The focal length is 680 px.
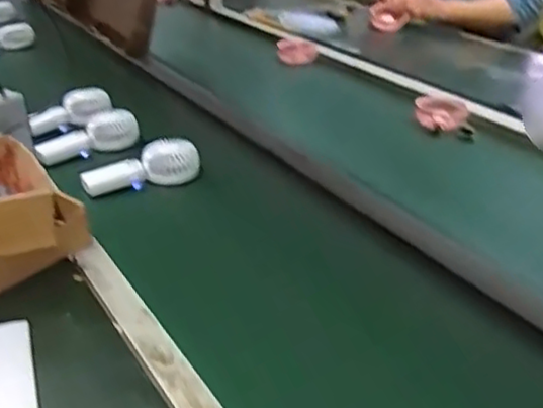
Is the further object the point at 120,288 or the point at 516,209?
the point at 516,209

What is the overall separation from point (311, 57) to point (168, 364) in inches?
39.61

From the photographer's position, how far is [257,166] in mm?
1028

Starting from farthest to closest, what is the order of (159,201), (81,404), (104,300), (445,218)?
(445,218) → (159,201) → (104,300) → (81,404)

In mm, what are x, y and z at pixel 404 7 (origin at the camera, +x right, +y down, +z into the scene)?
(311, -465, 1708)

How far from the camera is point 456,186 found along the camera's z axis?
3.746 ft

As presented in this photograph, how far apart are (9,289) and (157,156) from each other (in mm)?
335

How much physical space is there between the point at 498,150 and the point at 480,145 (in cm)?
3.1

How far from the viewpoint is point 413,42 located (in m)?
1.781

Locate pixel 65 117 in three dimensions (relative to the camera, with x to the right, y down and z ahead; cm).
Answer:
(-36.3, -15.2, 117.1)

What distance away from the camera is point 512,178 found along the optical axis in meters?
1.102

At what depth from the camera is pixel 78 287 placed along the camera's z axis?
76.3 cm

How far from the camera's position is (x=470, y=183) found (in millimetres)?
1132

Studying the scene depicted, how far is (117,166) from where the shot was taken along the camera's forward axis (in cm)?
100.7

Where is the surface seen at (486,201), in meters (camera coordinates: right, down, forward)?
(0.322, -0.001, 1.088)

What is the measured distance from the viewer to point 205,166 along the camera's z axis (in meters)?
1.035

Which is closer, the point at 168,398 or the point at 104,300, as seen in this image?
the point at 168,398

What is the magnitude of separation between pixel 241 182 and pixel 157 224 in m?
0.140

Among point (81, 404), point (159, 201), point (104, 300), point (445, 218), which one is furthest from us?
point (445, 218)

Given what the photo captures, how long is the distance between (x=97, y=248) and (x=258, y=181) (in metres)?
0.279

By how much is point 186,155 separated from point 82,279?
319 millimetres

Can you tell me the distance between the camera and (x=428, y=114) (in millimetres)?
1198

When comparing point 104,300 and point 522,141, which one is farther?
point 522,141
